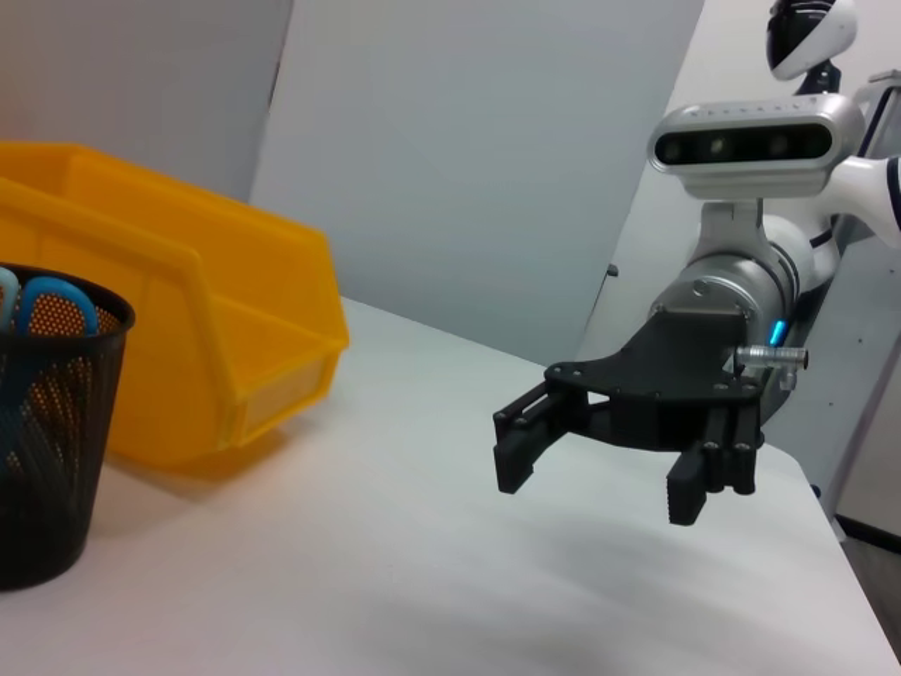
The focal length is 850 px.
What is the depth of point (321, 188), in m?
0.91
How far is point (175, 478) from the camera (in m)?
0.44
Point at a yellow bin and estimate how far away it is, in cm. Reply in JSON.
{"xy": [213, 340], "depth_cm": 40.3}
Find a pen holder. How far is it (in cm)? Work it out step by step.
Location: (57, 424)
Opposite edges: (67, 275), (67, 569)
Size in pixels = 569 - 275 = 294 px
Real size ≈ 11.9 cm
Depth = focal length × real size / size in pixels = 850 × 11.9 / 294 = 34.4 cm
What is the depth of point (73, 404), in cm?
32.3
